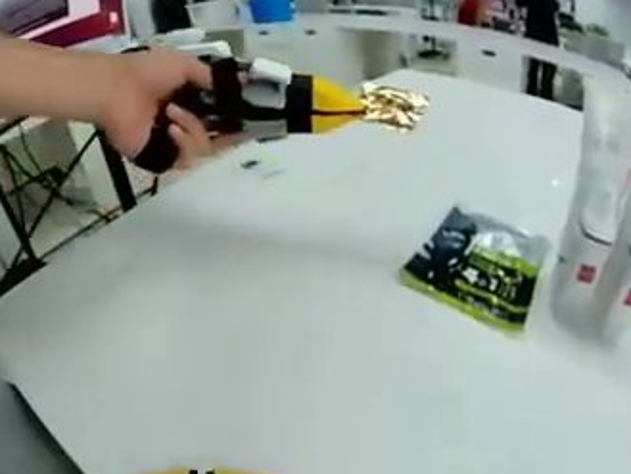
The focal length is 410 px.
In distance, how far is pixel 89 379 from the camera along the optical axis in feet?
0.81

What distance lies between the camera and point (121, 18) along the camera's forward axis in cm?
43.9

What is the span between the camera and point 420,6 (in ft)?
15.68

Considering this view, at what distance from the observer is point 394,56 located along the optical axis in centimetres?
322.7

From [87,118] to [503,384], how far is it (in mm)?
347

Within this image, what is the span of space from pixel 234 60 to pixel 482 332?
284 millimetres

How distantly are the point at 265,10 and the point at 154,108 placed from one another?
2.90m

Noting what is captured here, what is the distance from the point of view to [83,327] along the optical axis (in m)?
0.29

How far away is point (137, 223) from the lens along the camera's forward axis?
421 mm

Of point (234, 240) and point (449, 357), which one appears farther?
point (234, 240)

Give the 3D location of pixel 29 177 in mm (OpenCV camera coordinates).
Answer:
(-1541, -387, 1830)

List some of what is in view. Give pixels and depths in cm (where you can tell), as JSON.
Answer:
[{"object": "white table", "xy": [350, 396], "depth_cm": 24.4}, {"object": "green sachet", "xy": [472, 271], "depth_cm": 34.2}, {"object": "monitor", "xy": [54, 2], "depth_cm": 44.9}, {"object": "crinkled gold foil sachet", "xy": [401, 102], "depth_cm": 33.7}, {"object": "tall white tube", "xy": [593, 204]}]

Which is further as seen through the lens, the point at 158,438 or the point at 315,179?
the point at 315,179

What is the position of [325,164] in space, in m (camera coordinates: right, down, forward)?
(0.015, -0.095, 0.529)

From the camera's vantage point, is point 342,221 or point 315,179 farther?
point 315,179

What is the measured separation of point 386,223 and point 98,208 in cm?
179.5

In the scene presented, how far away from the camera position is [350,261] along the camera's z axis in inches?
14.10

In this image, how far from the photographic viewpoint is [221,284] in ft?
1.09
